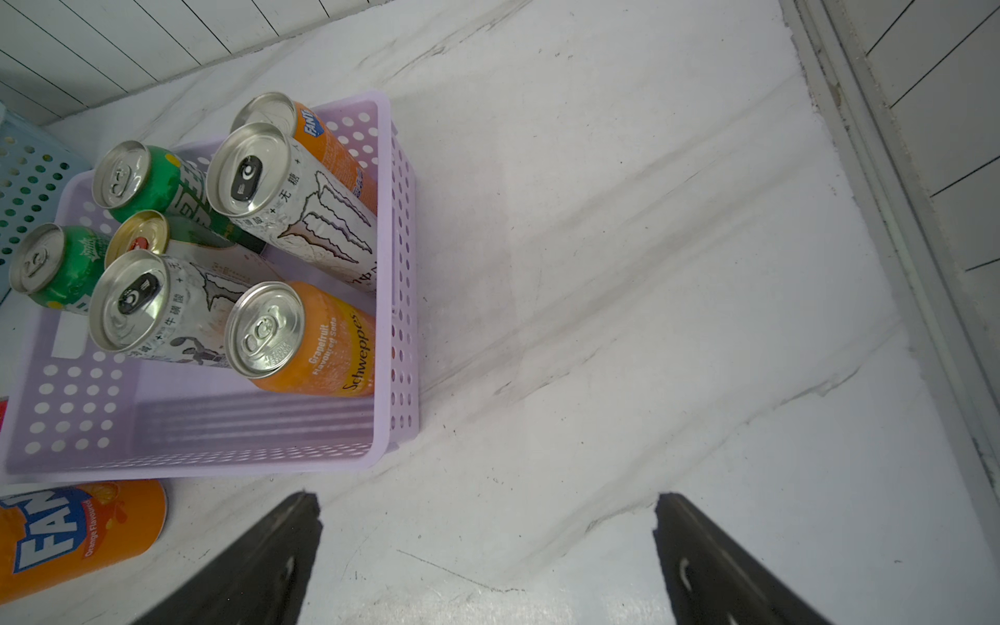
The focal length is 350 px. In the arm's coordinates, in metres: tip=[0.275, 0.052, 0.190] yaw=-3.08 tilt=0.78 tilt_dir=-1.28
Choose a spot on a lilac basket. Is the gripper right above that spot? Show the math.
Lilac basket: at (105, 415)
Where the gripper would land: (539, 458)
Error right in the image ≈ -0.406 m
Error up in the image ≈ 0.026 m
Image right, in the arm's axes = (cos(yaw), sin(yaw)) = (cos(-3.08), sin(-3.08)) = (-0.998, -0.062)
Image up, in the arm's axes = (-sin(yaw), cos(yaw)) = (0.062, -0.998)
Move = error right × image right + error up × image up = -0.406 × (-0.998, -0.062) + 0.026 × (0.062, -0.998) = (0.407, -0.001) m
Goal = tip + move = (0.275, 0.052) + (0.407, -0.001) = (0.682, 0.051) m
Length of the move = √(0.407² + (-0.001)²) = 0.407 m
Lined up (within 0.02 m)? 0.407 ≥ 0.02, so no
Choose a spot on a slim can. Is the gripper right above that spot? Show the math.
Slim can: at (272, 187)
Where the gripper would land: (539, 458)
Error right in the image ≈ -0.125 m
Error up in the image ≈ 0.133 m
Image right, in the arm's axes = (cos(yaw), sin(yaw)) = (cos(-3.08), sin(-3.08)) = (-0.998, -0.062)
Image up, in the arm's axes = (-sin(yaw), cos(yaw)) = (0.062, -0.998)
Move = error right × image right + error up × image up = -0.125 × (-0.998, -0.062) + 0.133 × (0.062, -0.998) = (0.133, -0.125) m
Goal = tip + move = (0.275, 0.052) + (0.133, -0.125) = (0.408, -0.073) m
Length of the move = √(0.133² + (-0.125)²) = 0.183 m
Lined up (within 0.02 m)? 0.183 ≥ 0.02, so no
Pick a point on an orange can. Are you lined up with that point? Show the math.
Orange can: at (71, 530)
Where the gripper would land: (539, 458)
Error right in the image ≈ -0.335 m
Error up in the image ≈ -0.050 m
Image right, in the arm's axes = (cos(yaw), sin(yaw)) = (cos(-3.08), sin(-3.08)) = (-0.998, -0.062)
Image up, in the arm's axes = (-sin(yaw), cos(yaw)) = (0.062, -0.998)
Move = error right × image right + error up × image up = -0.335 × (-0.998, -0.062) + (-0.050) × (0.062, -0.998) = (0.331, 0.071) m
Goal = tip + move = (0.275, 0.052) + (0.331, 0.071) = (0.606, 0.123) m
Length of the move = √(0.331² + 0.071²) = 0.339 m
Lined up (within 0.02 m)? 0.339 ≥ 0.02, so no
